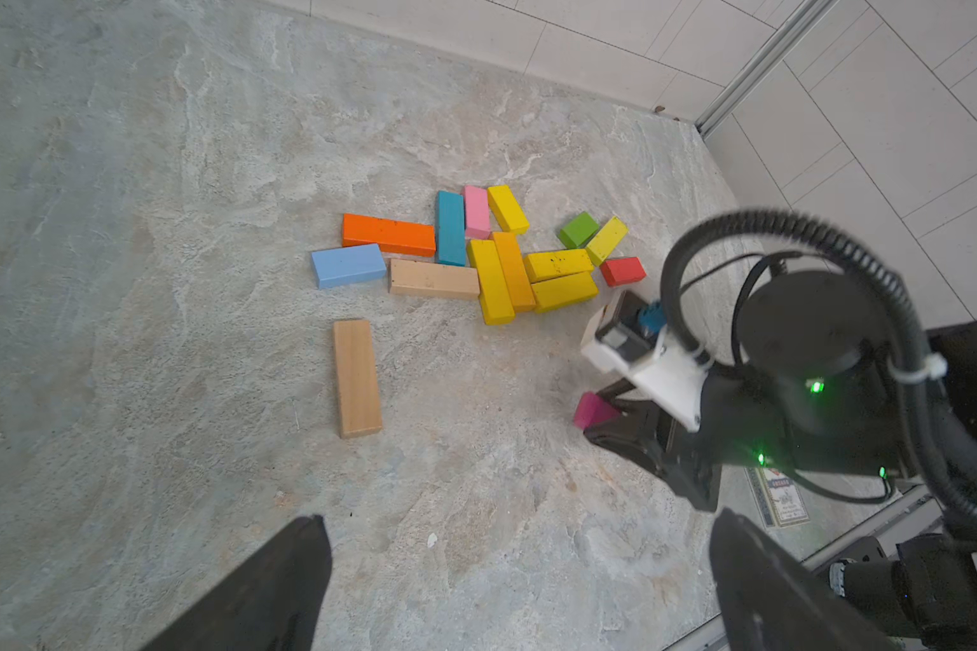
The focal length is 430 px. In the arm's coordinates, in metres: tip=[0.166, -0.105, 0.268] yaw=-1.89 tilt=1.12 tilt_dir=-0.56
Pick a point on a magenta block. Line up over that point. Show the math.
Magenta block: pixel (593, 410)
Spot straight below the gripper: (352, 576)
Gap right in the picture ≈ 0.176 m
Gap up in the picture ≈ 0.118 m
Picture right, in the arm's axes = (cos(yaw), sin(yaw)) = (cos(-1.89), sin(-1.89)) = (-0.314, -0.949)
Picture up, in the arm's axes = (-sin(yaw), cos(yaw)) = (0.949, -0.314)
Move = gap right × picture right + gap up × picture up = 0.176 × (-0.314, -0.949) + 0.118 × (0.949, -0.314) = (0.057, -0.204) m
Target = tip + move = (0.166, -0.105) + (0.057, -0.204) = (0.223, -0.309) m
Distance to move = √(0.057² + (-0.204)²) = 0.212 m
Lined up already (within 0.02 m)? 0.212 ≥ 0.02, so no
